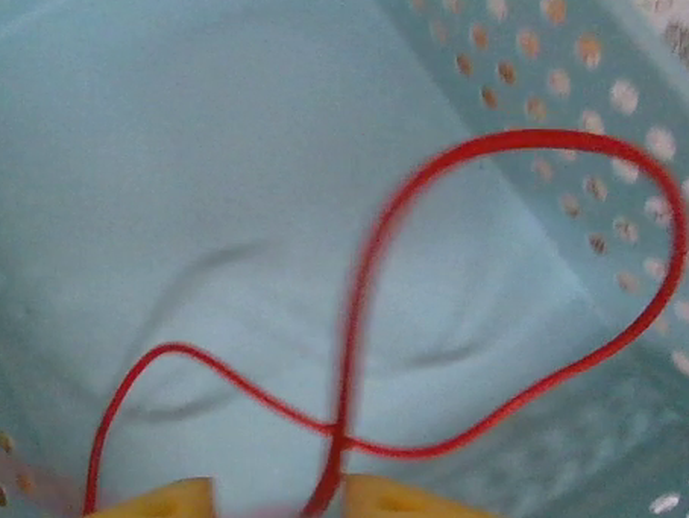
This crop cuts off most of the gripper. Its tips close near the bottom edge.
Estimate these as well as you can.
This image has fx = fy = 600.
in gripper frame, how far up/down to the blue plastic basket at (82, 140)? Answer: up: 2.5 centimetres
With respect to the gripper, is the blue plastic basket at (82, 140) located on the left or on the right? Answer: left
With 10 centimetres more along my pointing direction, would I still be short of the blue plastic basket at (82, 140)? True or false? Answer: true
